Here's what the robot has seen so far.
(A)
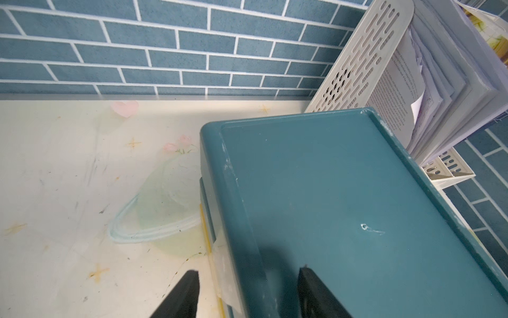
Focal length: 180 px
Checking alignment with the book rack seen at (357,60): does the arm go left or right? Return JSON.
{"answer": "right"}
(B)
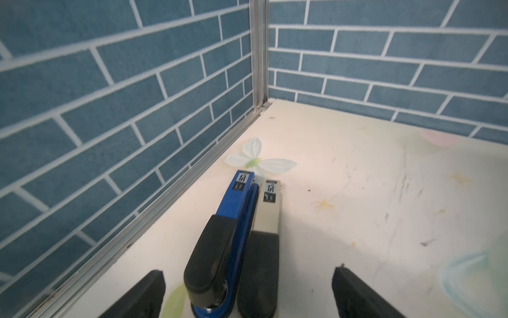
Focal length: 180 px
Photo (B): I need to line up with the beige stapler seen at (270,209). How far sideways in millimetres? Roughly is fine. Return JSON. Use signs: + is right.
{"right_mm": 23}
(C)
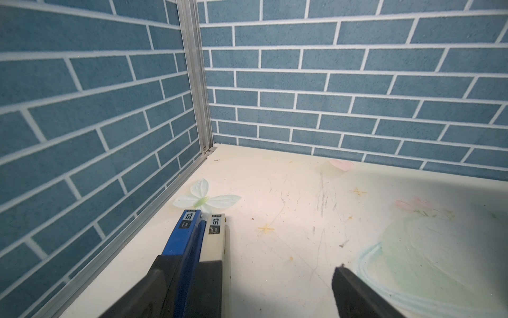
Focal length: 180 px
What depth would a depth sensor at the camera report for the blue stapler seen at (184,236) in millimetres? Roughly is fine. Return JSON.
{"answer_mm": 211}
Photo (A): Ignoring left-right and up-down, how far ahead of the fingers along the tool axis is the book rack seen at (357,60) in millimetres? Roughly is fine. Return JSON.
{"answer_mm": 324}
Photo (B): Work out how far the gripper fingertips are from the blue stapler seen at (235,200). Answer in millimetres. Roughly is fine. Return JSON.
{"answer_mm": 106}
